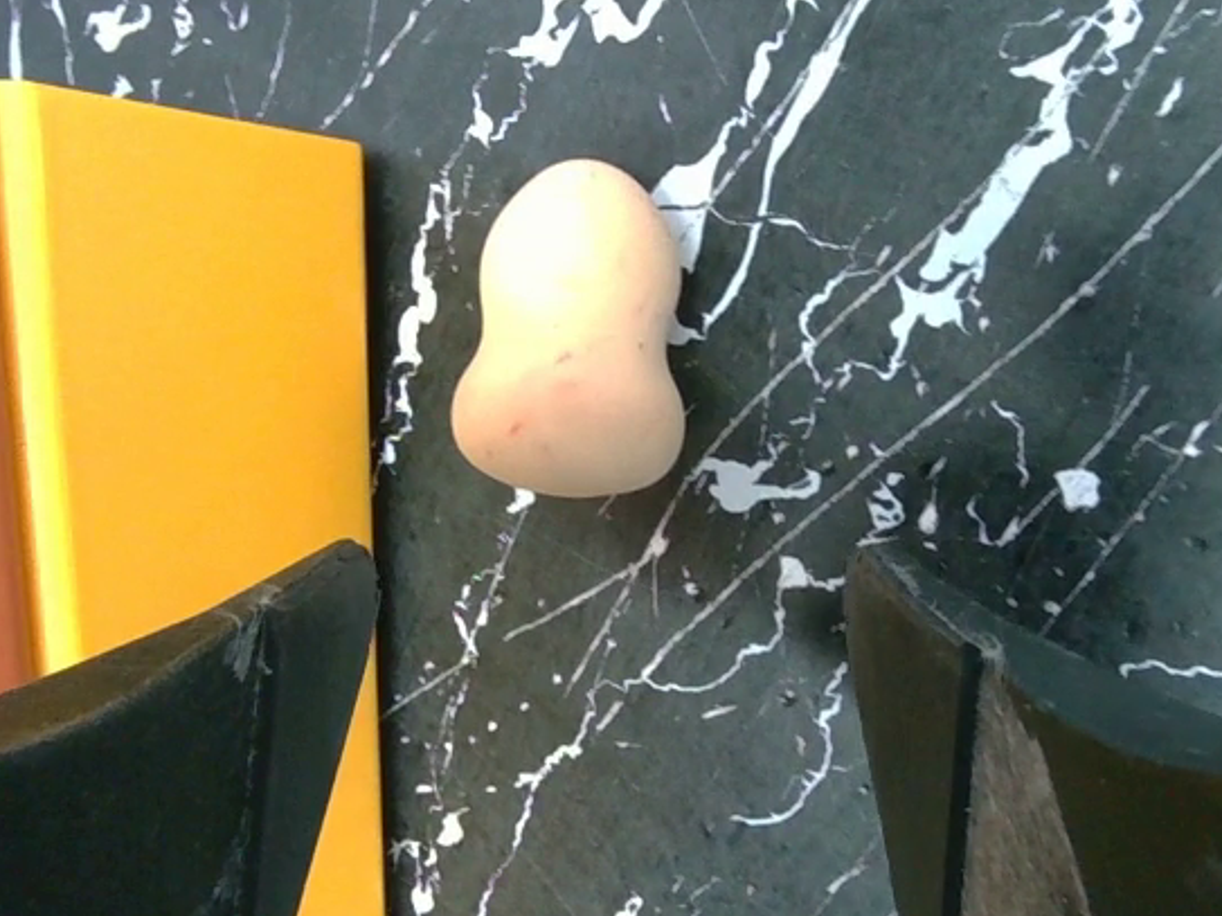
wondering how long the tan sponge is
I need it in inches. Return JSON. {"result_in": 2.1}
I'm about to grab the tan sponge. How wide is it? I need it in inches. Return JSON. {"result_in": 1.2}
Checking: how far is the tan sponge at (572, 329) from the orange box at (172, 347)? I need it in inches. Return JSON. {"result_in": 2.7}
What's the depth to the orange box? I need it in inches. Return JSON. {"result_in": 6.3}
